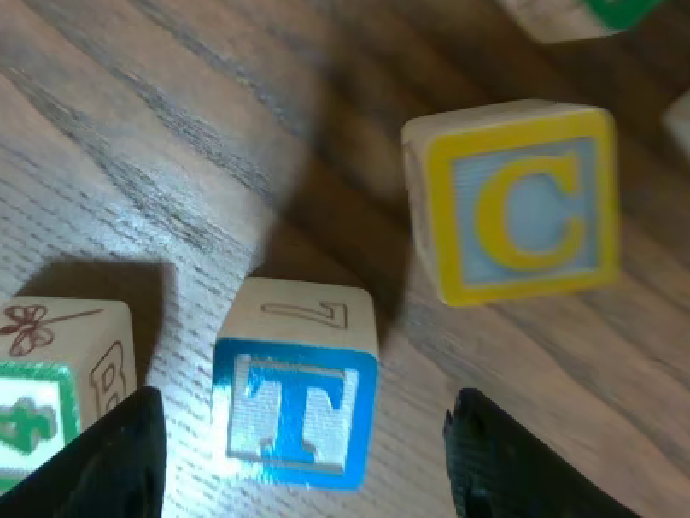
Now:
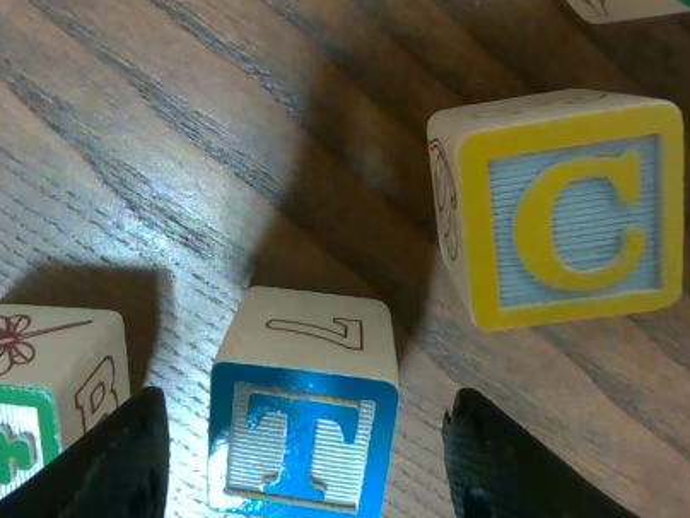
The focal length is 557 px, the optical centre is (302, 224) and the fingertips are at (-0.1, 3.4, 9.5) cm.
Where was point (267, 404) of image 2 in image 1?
[263, 375]
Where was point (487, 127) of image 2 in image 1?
[450, 131]
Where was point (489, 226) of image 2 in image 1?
[453, 216]
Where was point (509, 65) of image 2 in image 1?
[472, 80]
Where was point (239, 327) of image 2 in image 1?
[237, 310]
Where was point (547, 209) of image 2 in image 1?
[501, 201]
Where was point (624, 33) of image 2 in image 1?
[569, 52]
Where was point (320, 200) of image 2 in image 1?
[308, 199]
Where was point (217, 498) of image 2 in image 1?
[219, 466]
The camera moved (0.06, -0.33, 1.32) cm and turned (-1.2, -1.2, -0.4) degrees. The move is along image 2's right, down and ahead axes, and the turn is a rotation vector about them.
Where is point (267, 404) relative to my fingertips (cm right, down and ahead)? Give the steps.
In image 1: (263, 375)
Lens distortion: small
Without the rotation = (263, 375) rotated by (1.2, 1.2, 0.4) degrees = (274, 362)
Disparity in y = 362 - 404 = -42 px
Pixels from centre = 362 - 224 = 138 px
Depth = (focal length * move down - pixels from centre * move ahead) / disparity = (557 * (-0.33) - 138 * 1.32) / (-42) = (-183.81 - 182.16) / (-42) = -365.97 / (-42) = 8.7 cm
Right of the camera = (x - centre x) * depth / focal length = (267 - 302) * 8.7 / 557 = -0.5 cm
Down from the camera = (y - centre y) * depth / focal length = (404 - 224) * 8.7 / 557 = 2.8 cm
Offset = (right, down, depth) - fingertips = (-0.5, 2.8, 8.7) - (-0.1, 3.4, 9.5) = (-0.4, -0.6, -0.8) cm
Would the fingertips close on that exact spot? yes
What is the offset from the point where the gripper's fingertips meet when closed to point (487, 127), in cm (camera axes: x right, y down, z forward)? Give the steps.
In image 1: (450, 131)
Lens distortion: small
Without the rotation = (450, 131) rotated by (1.2, 1.2, 0.4) degrees = (464, 119)
Disparity in x = 464 - 487 = -23 px
Pixels from centre = 464 - 302 = 162 px
Depth = (focal length * move right - pixels from centre * move ahead) / disparity = (557 * 0.06 - 162 * 1.32) / (-23) = (33.42 - 213.84) / (-23) = -180.42 / (-23) = 7.8 cm
Right of the camera = (x - centre x) * depth / focal length = (487 - 302) * 7.8 / 557 = 2.6 cm
Down from the camera = (y - centre y) * depth / focal length = (127 - 224) * 7.8 / 557 = -1.4 cm
Offset = (right, down, depth) - fingertips = (2.6, -1.4, 7.8) - (-0.1, 3.4, 9.5) = (2.7, -4.8, -1.7) cm
Would the fingertips close on that exact spot? no
